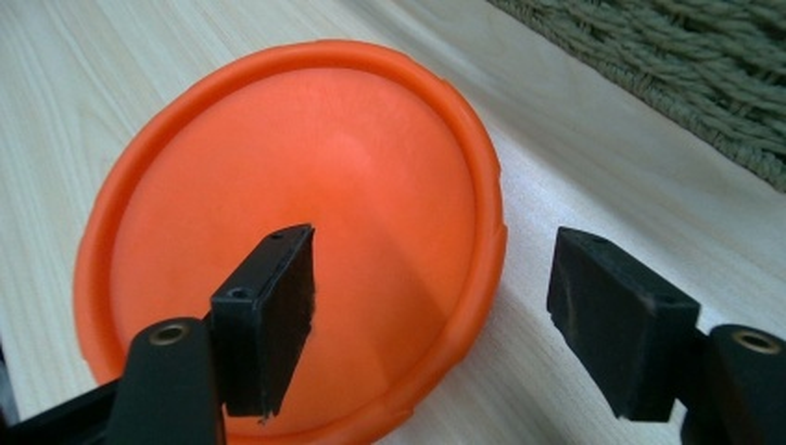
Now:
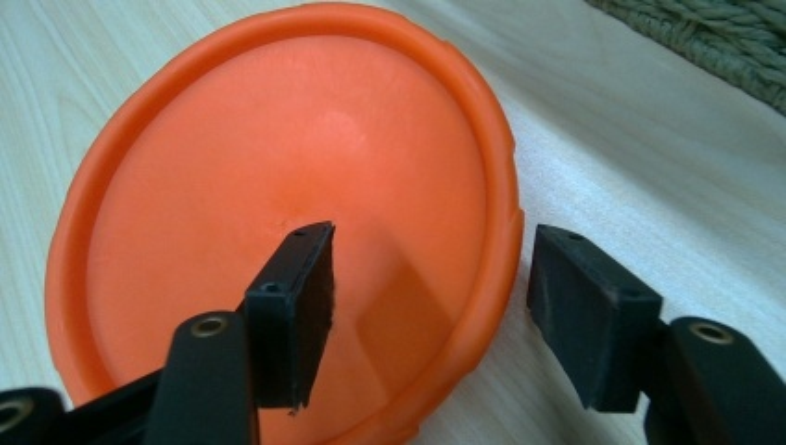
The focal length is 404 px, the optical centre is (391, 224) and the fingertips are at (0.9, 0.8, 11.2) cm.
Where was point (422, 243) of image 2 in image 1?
[419, 252]
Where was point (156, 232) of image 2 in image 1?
[176, 237]
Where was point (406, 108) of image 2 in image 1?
[407, 134]
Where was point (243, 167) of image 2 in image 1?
[257, 181]
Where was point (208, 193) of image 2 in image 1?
[224, 203]
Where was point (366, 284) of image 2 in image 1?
[367, 287]
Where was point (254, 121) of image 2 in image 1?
[269, 140]
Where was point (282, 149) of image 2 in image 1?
[294, 166]
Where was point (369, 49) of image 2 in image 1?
[375, 81]
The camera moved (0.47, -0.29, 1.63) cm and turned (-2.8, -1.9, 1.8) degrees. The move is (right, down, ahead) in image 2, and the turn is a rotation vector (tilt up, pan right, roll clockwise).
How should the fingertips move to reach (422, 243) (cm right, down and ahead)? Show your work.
Match in image 1: (419, 252)
Lens distortion: small
Without the rotation = (419, 252) rotated by (2.8, 1.9, -1.8) degrees = (433, 231)
Shift in y = 231 - 243 = -12 px
Pixels from centre = 231 - 224 = 7 px
Depth = (focal length × move down - pixels from centre × move ahead) / shift = (404 × (-0.29) - 7 × 1.63) / (-12) = (-117.16 - 11.41) / (-12) = -128.57 / (-12) = 10.7 cm
Right of the camera = (x - centre x) × depth / focal length = (422 - 391) × 10.7 / 404 = 0.8 cm
Down from the camera = (y - centre y) × depth / focal length = (243 - 224) × 10.7 / 404 = 0.5 cm
Offset = (right, down, depth) - fingertips = (0.8, 0.5, 10.7) - (0.9, 0.8, 11.2) = (-0.1, -0.3, -0.5) cm
If I closed now, would that point be between the fingertips? yes
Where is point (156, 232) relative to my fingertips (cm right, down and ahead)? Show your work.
Match in image 1: (176, 237)
Lens distortion: small
Without the rotation = (176, 237) rotated by (2.8, 1.9, -1.8) degrees = (193, 224)
Shift in x = 193 - 156 = 37 px
Pixels from centre = 193 - 391 = -198 px
Depth = (focal length × move right - pixels from centre × move ahead) / shift = (404 × 0.47 - (-198) × 1.63) / 37 = (189.88 - (-322.74)) / 37 = 512.62 / 37 = 13.9 cm
Right of the camera = (x - centre x) × depth / focal length = (156 - 391) × 13.9 / 404 = -8.1 cm
Down from the camera = (y - centre y) × depth / focal length = (232 - 224) × 13.9 / 404 = 0.3 cm
Offset = (right, down, depth) - fingertips = (-8.1, 0.3, 13.9) - (0.9, 0.8, 11.2) = (-9.0, -0.5, 2.7) cm
If I closed now, would that point be between the fingertips? no
